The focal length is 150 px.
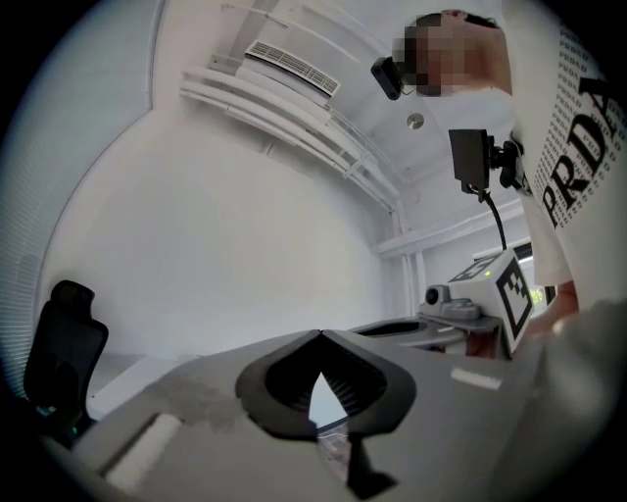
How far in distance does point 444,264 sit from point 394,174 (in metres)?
1.54

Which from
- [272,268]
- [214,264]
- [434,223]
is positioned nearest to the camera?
[214,264]

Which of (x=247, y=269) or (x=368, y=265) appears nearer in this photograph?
(x=247, y=269)

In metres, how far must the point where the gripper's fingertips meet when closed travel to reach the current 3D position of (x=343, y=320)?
1.57

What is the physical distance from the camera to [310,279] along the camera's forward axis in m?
1.41

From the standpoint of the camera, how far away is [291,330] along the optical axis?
1.17m

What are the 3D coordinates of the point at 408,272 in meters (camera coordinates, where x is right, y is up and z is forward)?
(1.296, -0.278, 1.857)

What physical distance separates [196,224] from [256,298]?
0.76 metres

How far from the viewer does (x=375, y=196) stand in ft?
6.63

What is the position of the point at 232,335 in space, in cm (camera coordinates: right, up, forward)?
(-60.4, -61.3, 91.7)

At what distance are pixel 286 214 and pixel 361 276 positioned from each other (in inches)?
46.43

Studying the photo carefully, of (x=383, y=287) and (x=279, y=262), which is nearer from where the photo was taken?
(x=279, y=262)

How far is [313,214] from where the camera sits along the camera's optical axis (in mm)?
1661

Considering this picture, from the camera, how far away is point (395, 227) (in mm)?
2093

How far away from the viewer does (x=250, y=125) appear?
4.900 ft

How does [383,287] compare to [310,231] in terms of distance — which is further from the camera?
[383,287]

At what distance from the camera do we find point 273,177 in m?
1.49

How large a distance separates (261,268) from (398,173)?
243.3 centimetres

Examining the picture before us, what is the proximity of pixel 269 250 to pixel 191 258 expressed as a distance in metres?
0.63

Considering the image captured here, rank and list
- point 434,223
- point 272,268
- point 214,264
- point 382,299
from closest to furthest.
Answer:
1. point 214,264
2. point 272,268
3. point 434,223
4. point 382,299

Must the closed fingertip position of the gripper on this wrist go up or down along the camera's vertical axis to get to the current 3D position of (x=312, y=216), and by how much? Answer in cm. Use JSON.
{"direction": "up", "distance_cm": 46.0}

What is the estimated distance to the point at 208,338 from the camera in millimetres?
813

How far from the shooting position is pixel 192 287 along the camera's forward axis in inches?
33.69

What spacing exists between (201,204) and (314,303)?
4.403 feet

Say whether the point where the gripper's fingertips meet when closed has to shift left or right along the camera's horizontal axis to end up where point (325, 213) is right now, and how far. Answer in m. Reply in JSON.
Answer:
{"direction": "right", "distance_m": 0.122}

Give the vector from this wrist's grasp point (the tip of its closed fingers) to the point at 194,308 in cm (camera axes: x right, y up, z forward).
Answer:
(-84.9, -33.9, 71.6)

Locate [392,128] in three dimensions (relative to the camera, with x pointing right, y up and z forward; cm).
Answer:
(108.2, 173.1, 157.4)
